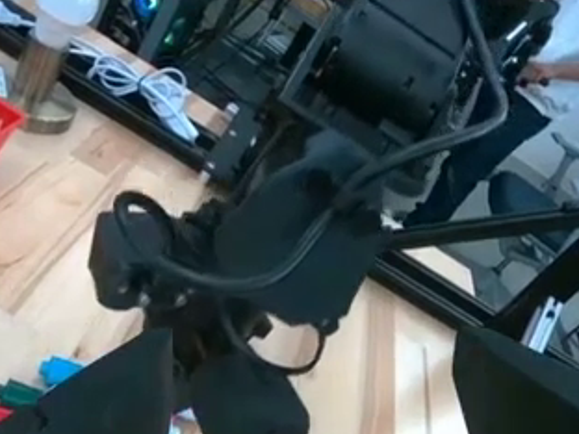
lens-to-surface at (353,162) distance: 240 millimeters
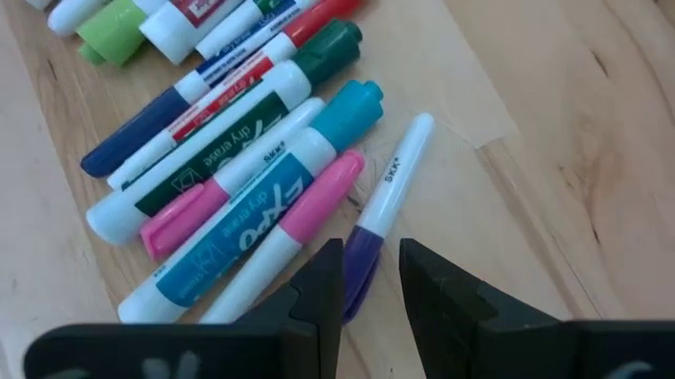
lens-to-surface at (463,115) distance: 140 millimeters
